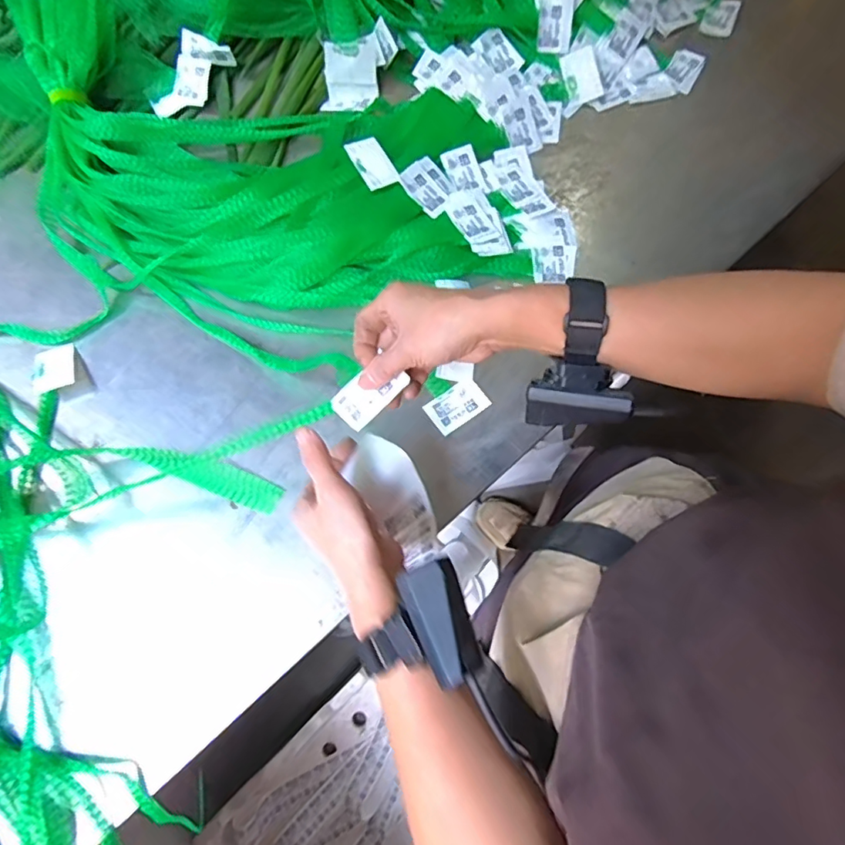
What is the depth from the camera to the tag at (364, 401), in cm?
42.0
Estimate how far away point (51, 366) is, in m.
0.545
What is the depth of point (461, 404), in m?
0.544
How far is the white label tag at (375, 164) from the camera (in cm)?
57.7
